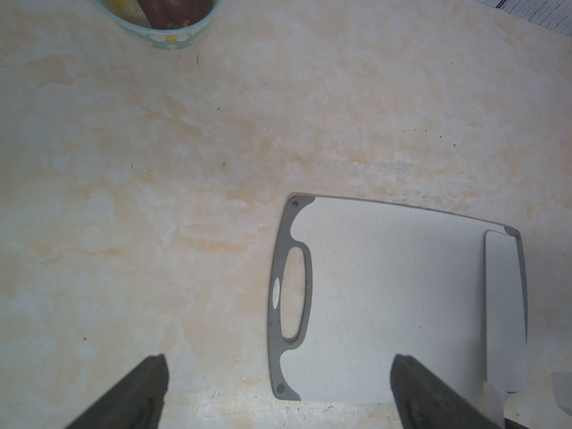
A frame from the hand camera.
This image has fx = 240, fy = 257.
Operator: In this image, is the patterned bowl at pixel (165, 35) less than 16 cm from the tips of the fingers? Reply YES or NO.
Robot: NO
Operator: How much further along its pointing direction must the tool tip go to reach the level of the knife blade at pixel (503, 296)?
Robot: 17.4 cm
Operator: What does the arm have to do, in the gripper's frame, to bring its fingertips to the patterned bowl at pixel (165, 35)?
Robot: Left 8.5 cm, then up 12.6 cm, then forward 17.8 cm
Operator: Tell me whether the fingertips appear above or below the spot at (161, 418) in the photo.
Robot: Above
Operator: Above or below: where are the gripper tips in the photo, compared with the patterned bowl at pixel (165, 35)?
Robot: Below
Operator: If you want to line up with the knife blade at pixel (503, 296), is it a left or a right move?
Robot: Right
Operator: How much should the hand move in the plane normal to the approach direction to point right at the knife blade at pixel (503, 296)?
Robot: Right 30.2 cm, then down 13.3 cm
